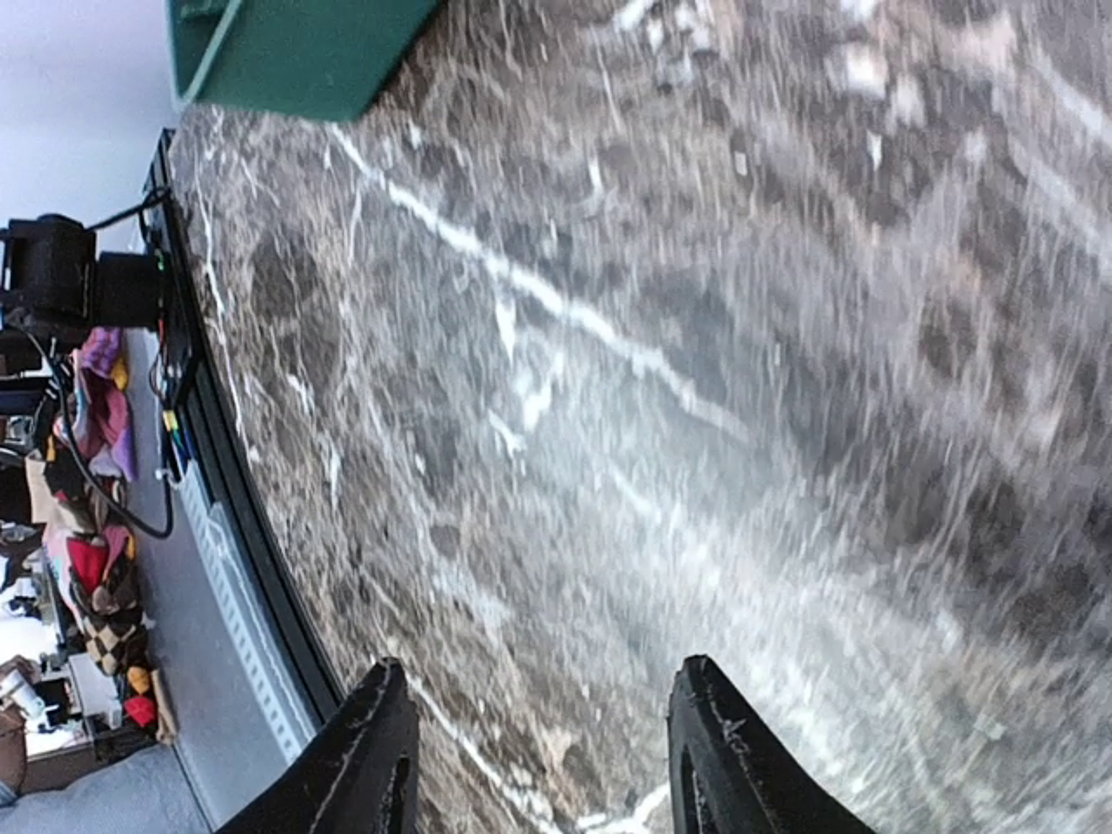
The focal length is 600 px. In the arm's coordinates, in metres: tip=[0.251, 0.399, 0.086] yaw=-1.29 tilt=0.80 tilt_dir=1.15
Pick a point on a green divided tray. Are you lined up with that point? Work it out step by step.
Green divided tray: at (315, 59)
Going straight down, the gripper lands at: (710, 616)
Gap right in the picture ≈ -0.131 m
Gap up in the picture ≈ 0.199 m
Picture right, in the arm's axes = (cos(yaw), sin(yaw)) = (cos(-1.29), sin(-1.29)) = (0.277, -0.961)
Picture up, in the arm's axes = (-sin(yaw), cos(yaw)) = (0.961, 0.277)
Move = gap right × picture right + gap up × picture up = -0.131 × (0.277, -0.961) + 0.199 × (0.961, 0.277) = (0.155, 0.181) m
Goal = tip + move = (0.251, 0.399) + (0.155, 0.181) = (0.406, 0.580) m
Distance to move = √(0.155² + 0.181²) = 0.238 m
Lined up (within 0.02 m)? 0.238 ≥ 0.02, so no
